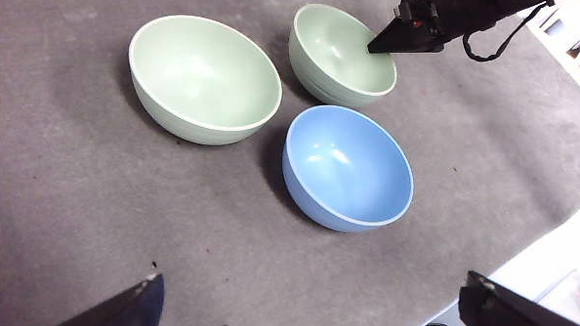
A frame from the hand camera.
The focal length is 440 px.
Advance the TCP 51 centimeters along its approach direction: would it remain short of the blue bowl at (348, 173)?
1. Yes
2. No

2

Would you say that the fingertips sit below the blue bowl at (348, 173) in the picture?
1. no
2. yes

2

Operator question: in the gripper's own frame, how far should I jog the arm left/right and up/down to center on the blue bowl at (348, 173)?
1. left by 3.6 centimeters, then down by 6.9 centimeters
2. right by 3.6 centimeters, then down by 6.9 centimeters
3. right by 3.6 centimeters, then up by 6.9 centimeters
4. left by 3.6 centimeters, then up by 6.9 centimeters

2

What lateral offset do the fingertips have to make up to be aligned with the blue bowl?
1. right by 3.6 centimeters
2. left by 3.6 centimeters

1

